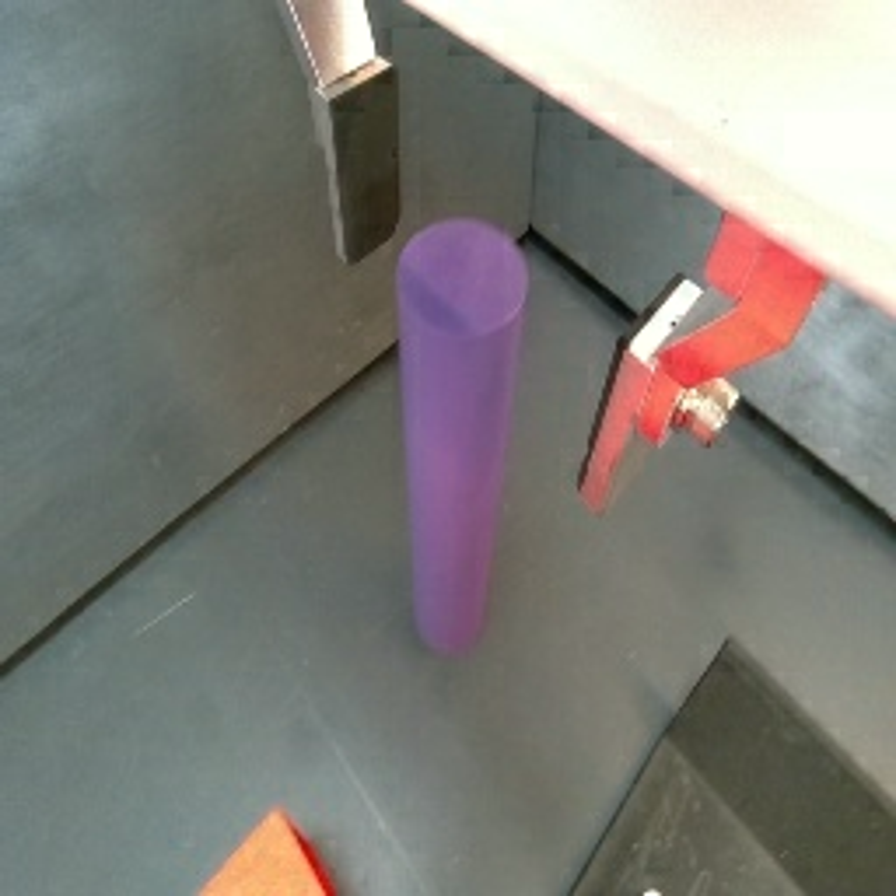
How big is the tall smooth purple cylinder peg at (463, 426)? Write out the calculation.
True size ≈ 14.6 cm
Opposite edges: (463, 222), (463, 649)
Apparent size = 649 − 222 = 427 px
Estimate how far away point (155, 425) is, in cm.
26.0
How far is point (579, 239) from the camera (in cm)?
35.4
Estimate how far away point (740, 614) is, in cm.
25.5
